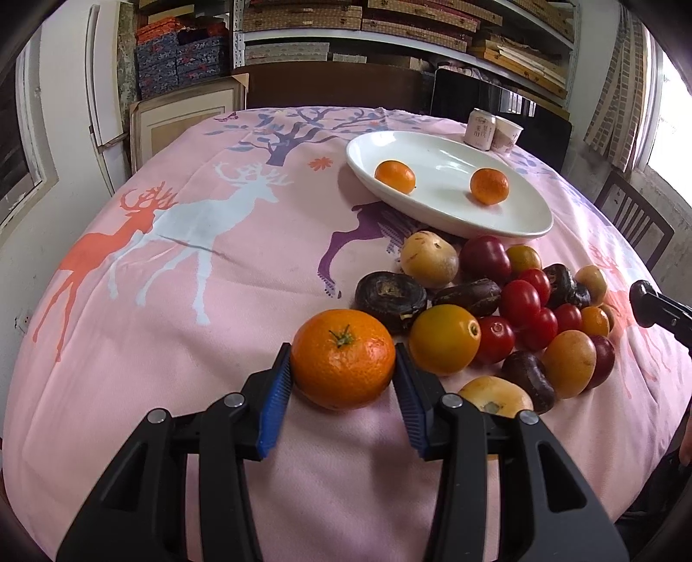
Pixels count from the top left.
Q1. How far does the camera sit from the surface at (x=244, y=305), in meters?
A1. 0.156 meters or so.

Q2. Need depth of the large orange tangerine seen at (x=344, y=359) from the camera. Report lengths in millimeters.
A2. The depth is 96 millimeters.

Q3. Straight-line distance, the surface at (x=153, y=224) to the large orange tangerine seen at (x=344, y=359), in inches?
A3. Approximately 9.1 inches.

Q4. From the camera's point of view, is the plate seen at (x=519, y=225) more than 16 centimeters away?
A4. yes

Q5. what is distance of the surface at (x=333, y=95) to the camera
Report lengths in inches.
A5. Maybe 39.6 inches.

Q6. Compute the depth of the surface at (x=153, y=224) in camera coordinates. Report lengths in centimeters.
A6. The camera is 20.7 centimeters from the surface at (x=153, y=224).

